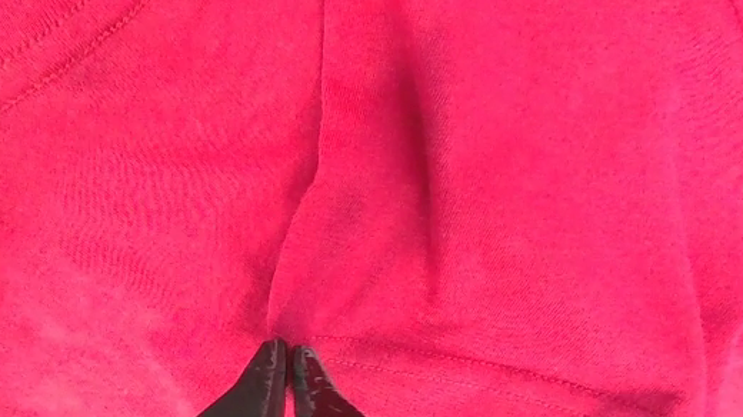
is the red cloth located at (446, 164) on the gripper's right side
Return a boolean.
True
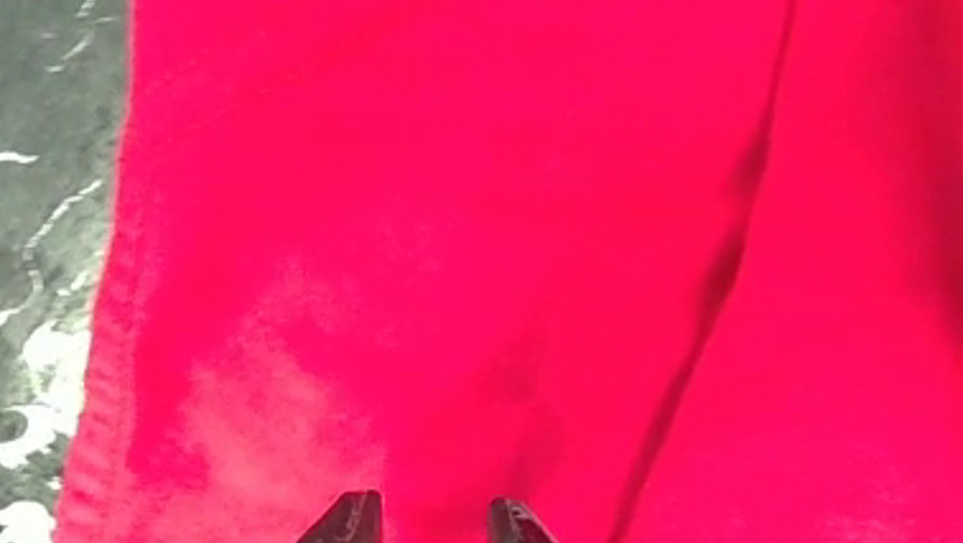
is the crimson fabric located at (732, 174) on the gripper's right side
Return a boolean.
True
